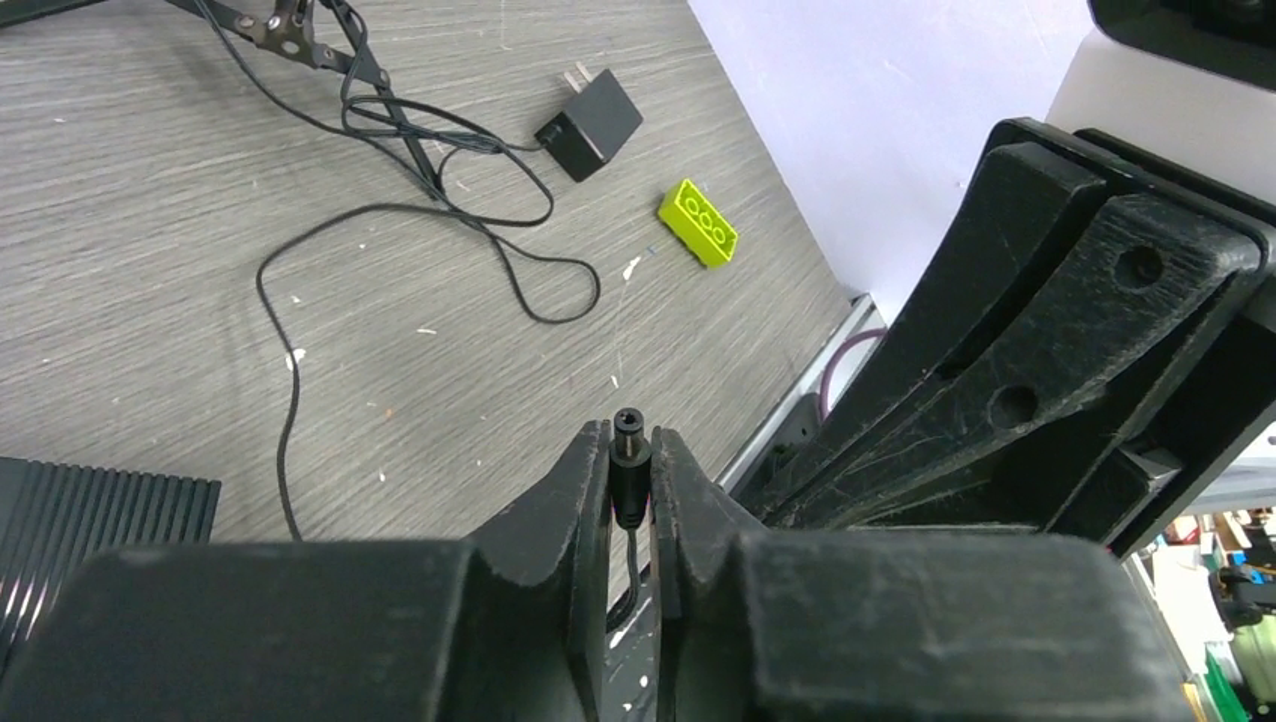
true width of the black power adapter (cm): 4.4
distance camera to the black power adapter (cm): 41.2
